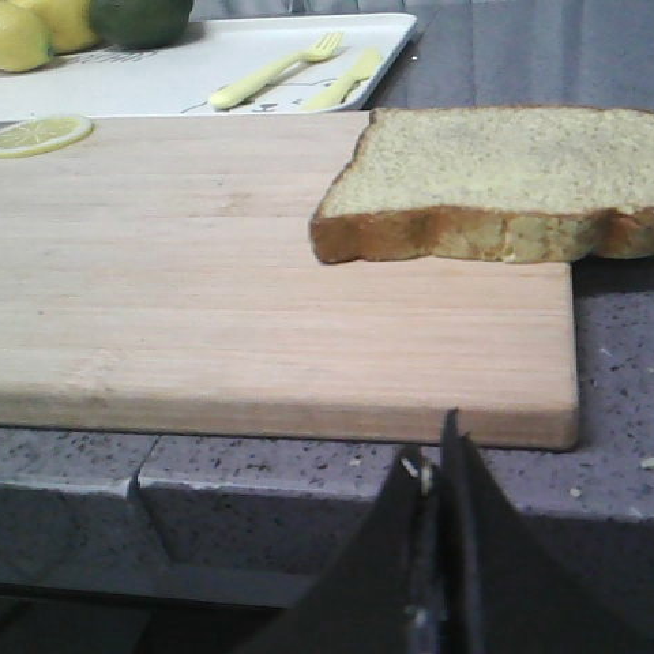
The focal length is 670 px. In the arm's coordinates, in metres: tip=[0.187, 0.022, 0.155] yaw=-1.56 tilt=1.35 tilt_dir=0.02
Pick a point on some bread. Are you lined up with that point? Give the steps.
Bread: at (518, 179)
Spot straight below the gripper: (460, 635)
Error right in the image ≈ 0.033 m
Error up in the image ≈ 0.160 m
Image right, in the arm's axes = (cos(yaw), sin(yaw)) = (cos(-1.56), sin(-1.56)) = (0.011, -1.000)
Image up, in the arm's axes = (-sin(yaw), cos(yaw)) = (1.000, 0.011)
Move = error right × image right + error up × image up = 0.033 × (0.011, -1.000) + 0.160 × (1.000, 0.011) = (0.160, -0.031) m
Target = tip + move = (0.187, 0.022) + (0.160, -0.031) = (0.347, -0.009) m
Length of the move = √(0.160² + (-0.031)²) = 0.163 m
Lined up (within 0.02 m)? 0.163 ≥ 0.02, so no
